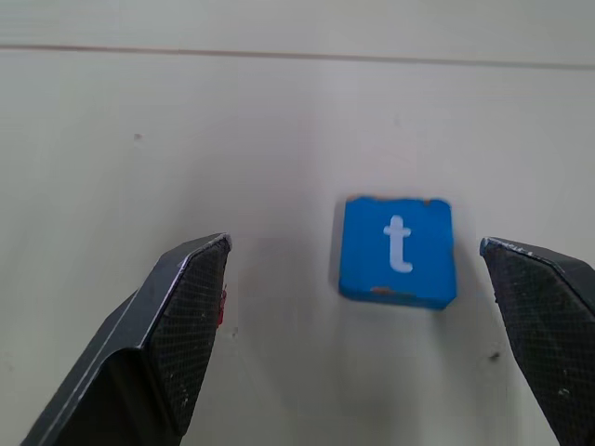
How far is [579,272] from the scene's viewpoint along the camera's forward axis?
6.9 cm

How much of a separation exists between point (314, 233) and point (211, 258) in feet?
0.14

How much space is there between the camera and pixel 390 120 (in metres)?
0.15

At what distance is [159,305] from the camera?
6.4 cm

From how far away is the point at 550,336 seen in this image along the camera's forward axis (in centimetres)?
7.0

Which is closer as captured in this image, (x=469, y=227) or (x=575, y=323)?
(x=575, y=323)

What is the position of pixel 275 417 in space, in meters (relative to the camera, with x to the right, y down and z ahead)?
(-0.004, 0.049, 0.092)

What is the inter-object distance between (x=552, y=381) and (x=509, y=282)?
0.085 feet

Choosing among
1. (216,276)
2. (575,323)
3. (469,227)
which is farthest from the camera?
(469,227)

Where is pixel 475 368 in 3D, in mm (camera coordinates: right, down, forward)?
(50, 40, 98)

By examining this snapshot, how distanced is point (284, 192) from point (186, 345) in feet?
0.23

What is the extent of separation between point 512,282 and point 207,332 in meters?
0.07

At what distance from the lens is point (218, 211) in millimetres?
125

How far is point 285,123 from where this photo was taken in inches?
5.76

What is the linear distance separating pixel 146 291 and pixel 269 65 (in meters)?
0.13

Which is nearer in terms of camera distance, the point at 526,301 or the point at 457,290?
the point at 526,301

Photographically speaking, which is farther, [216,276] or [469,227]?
[469,227]

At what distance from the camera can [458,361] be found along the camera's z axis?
0.10 metres

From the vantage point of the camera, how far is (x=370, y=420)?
9.3cm

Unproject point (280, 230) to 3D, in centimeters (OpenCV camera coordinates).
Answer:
(-0.4, 0.3, 12.1)

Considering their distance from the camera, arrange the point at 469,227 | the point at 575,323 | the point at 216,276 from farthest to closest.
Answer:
1. the point at 469,227
2. the point at 216,276
3. the point at 575,323

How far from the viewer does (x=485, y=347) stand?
3.98 inches
